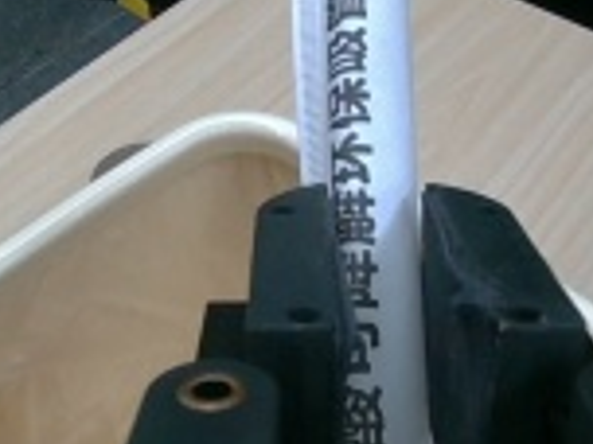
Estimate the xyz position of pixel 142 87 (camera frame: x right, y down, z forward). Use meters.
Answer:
(-0.085, -0.075, 0.470)

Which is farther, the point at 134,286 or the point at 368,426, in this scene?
the point at 134,286

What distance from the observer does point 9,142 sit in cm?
44.3

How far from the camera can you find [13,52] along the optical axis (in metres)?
1.508

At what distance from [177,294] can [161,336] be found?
0.017 metres

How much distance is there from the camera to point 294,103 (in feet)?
1.508

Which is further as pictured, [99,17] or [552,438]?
[99,17]

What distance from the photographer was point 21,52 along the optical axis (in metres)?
1.509

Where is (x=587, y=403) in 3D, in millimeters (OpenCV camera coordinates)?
(24, 15, 69)

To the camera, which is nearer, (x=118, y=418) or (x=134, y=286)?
(x=134, y=286)

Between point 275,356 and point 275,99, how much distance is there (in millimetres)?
394

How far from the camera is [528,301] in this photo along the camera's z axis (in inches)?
3.14

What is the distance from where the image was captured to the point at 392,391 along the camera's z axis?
9.4 centimetres

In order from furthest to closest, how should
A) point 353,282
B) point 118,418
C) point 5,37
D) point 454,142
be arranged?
point 5,37
point 454,142
point 118,418
point 353,282

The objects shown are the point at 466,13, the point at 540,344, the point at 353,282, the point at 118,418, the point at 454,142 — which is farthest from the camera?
the point at 466,13

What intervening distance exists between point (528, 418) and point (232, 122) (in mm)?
171

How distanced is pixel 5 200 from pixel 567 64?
0.314 metres

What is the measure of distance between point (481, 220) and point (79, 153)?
1.207 ft

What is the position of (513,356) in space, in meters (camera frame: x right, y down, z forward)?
(0.020, 0.012, 0.076)

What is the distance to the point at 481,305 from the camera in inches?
3.14

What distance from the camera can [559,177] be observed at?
16.71 inches

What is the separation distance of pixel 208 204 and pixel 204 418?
0.185 m

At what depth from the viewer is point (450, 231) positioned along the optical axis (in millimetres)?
93
